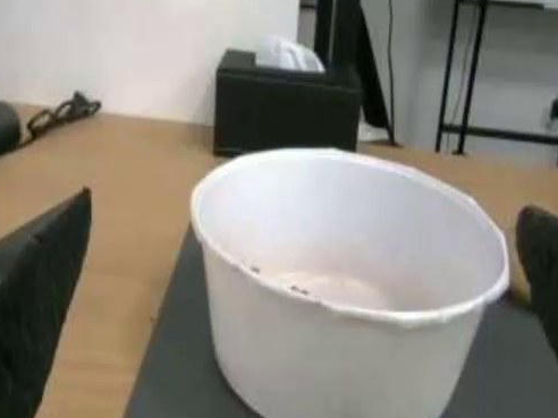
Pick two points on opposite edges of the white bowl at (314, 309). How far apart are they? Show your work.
Physical span ~ 21.1 cm
Opposite edges: (262, 414), (389, 162)
Apparent span = sqrt((389 - 262)**2 + (414 - 162)**2) = 282 px
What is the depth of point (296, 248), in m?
0.498
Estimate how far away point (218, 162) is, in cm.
73.3
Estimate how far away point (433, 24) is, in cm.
275.9
